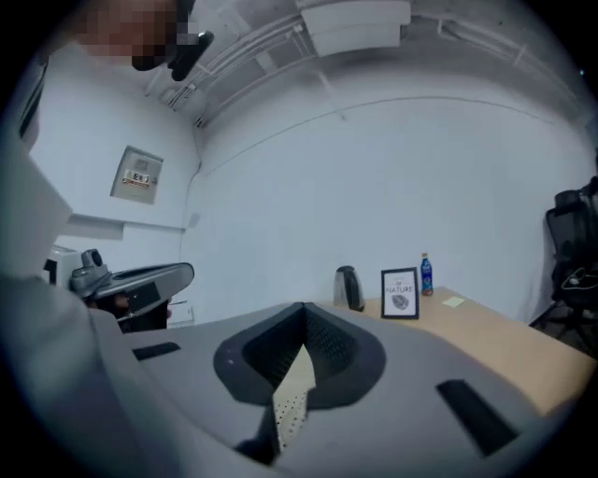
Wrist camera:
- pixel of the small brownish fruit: no small brownish fruit in view
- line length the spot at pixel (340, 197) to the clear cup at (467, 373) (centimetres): not in the image
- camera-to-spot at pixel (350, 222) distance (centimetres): 79.4
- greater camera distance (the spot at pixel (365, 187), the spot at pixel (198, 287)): spot at pixel (198, 287)
